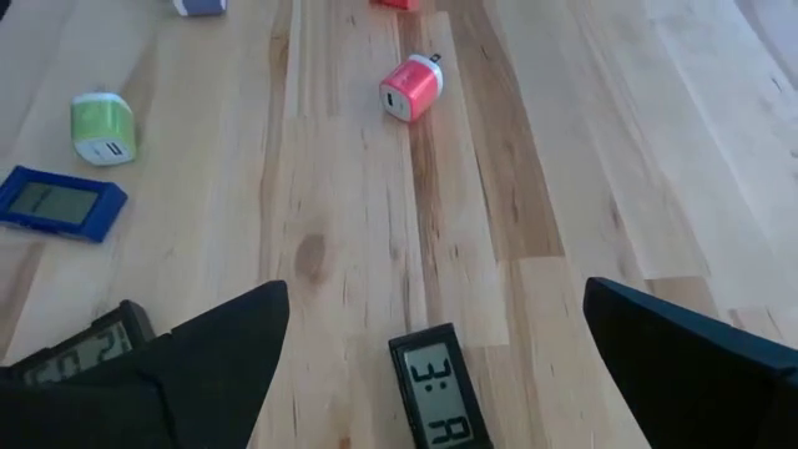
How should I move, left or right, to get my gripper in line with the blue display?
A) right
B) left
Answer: B) left
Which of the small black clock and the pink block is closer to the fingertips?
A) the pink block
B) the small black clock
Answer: B) the small black clock
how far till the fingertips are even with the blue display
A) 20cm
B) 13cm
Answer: B) 13cm
